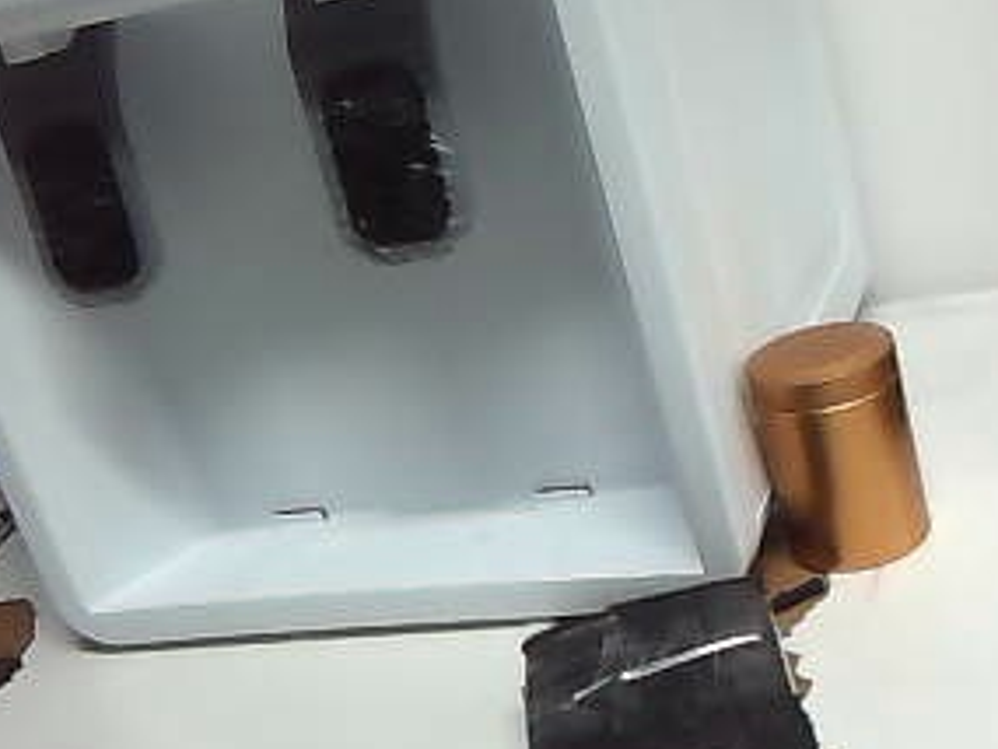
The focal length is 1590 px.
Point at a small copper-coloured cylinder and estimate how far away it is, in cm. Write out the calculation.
Pixel: (831, 414)
Edge pixels: (812, 326), (860, 567)
Size in pixels = √((860 - 812)² + (567 - 326)²) = 246 px
Actual size ≈ 7.4 cm
Depth = focal length · actual size / size in pixels = 1590 · 7.4 / 246 = 47.8 cm
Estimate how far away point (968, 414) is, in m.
0.55
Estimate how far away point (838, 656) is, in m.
0.44
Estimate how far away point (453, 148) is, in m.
0.43
